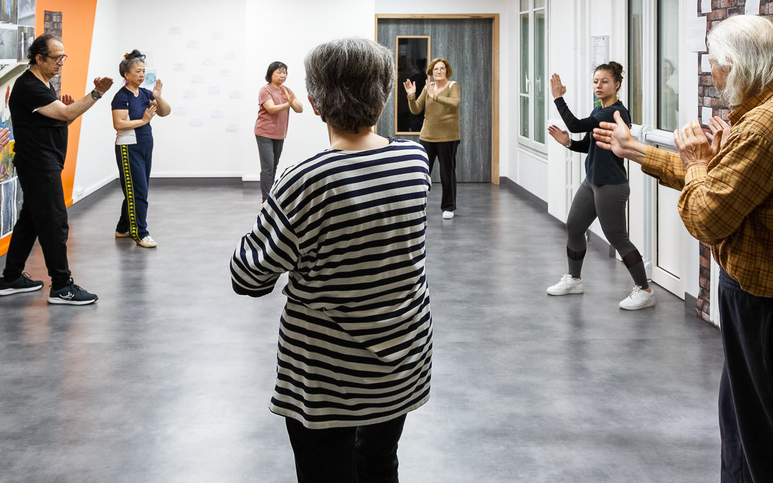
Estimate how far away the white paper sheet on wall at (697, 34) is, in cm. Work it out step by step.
Edges: (697, 16), (697, 52)
Actual span ≈ 19.2 cm
Span in the image = 52 - 16 = 36 px
Focal length ≈ 870 px
Depth = focal length × actual span / span in the image = 870 × 19.2 / 36 = 464.0 cm
